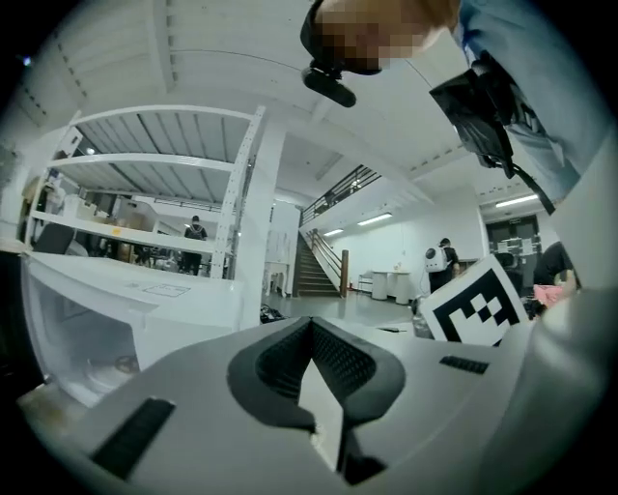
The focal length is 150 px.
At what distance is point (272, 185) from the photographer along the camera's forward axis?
1.175 meters

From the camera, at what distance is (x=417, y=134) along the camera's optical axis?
57.89 inches

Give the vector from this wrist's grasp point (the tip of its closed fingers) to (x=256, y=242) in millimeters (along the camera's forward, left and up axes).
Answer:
(965, 407, 93)

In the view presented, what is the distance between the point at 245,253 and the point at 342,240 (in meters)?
4.482

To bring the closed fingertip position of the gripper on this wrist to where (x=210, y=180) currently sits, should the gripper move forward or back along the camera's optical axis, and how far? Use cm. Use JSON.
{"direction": "forward", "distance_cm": 67.0}

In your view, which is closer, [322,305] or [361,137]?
[361,137]

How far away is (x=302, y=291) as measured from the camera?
11.125 feet

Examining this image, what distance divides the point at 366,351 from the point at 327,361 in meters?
0.035

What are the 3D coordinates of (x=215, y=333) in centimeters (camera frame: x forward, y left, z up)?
(9.7, 7.5, -6.9)

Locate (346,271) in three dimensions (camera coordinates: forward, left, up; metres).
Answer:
(3.704, -0.969, -0.618)

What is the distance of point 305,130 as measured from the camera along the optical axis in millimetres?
1499

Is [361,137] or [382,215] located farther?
[382,215]

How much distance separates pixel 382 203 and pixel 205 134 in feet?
12.361

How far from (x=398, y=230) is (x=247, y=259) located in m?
3.798

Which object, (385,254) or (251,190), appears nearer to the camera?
(251,190)

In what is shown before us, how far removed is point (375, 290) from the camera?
362.0 centimetres

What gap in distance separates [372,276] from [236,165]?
163.21 inches

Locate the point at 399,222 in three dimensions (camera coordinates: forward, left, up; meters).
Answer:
(3.514, -2.410, 0.656)

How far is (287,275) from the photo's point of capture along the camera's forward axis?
312.8 centimetres

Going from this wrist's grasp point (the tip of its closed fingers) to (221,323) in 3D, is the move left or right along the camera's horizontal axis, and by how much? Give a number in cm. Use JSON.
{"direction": "left", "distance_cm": 8.1}

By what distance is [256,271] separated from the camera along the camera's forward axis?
41.55 inches

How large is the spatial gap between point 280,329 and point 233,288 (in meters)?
0.213

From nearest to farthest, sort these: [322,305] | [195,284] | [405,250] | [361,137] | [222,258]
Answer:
[195,284], [222,258], [361,137], [322,305], [405,250]

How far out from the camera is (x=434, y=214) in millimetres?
2734

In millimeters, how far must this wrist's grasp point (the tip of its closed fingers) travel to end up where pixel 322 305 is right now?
2702

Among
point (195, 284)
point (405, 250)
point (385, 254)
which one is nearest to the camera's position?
point (195, 284)

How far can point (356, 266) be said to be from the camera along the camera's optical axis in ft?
14.865
